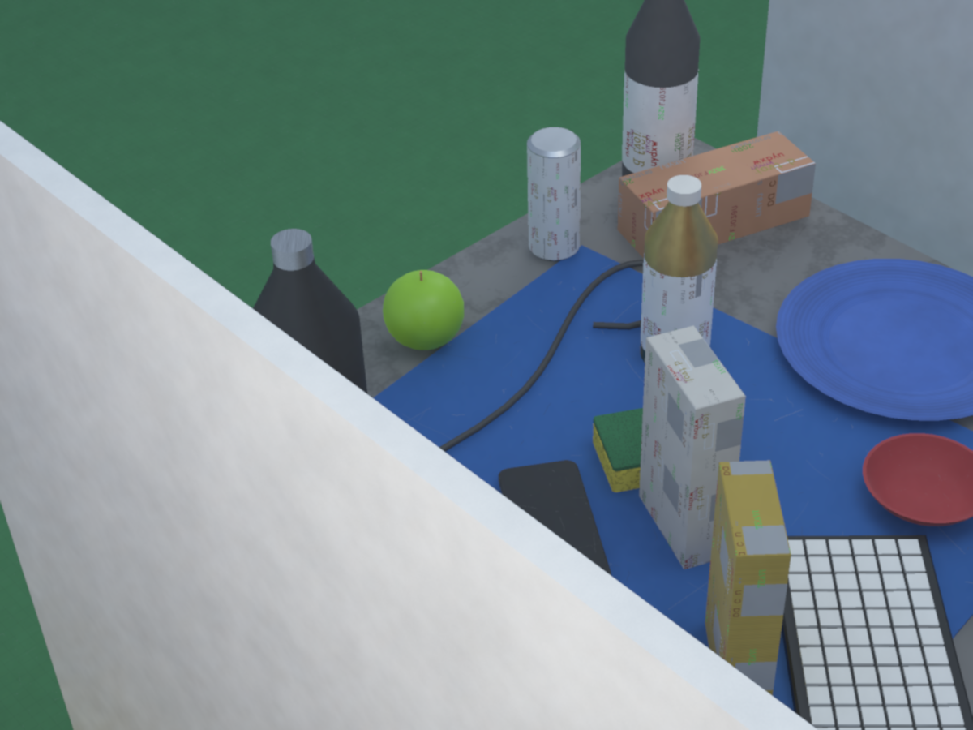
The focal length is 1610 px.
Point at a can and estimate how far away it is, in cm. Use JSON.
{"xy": [554, 193], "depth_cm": 160.6}
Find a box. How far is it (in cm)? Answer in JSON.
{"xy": [747, 571], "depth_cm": 111.3}
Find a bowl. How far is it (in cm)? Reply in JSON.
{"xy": [922, 478], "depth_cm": 140.2}
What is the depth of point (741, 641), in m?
1.161
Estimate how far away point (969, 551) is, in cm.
134.0
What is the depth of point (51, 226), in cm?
100.5
